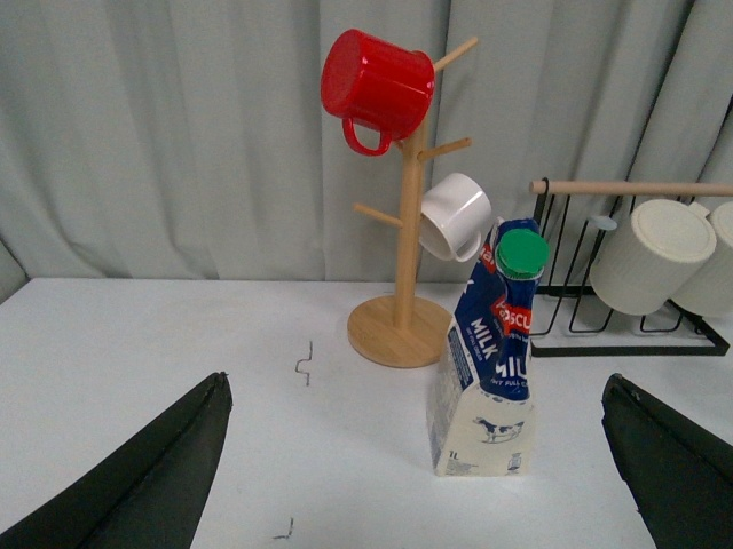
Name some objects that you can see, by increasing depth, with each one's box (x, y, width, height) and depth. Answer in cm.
milk carton: [427, 220, 122, 256]; 32.3 cm
red mug: [321, 29, 114, 127]; 34.9 cm
white mug: [590, 199, 126, 116]; 41.3 cm
white mug: [672, 201, 61, 116]; 45.8 cm
white mug: [419, 173, 72, 89]; 46.8 cm
wooden mug tree: [347, 37, 131, 331]; 52.4 cm
black dish rack: [530, 178, 203, 179]; 55.0 cm

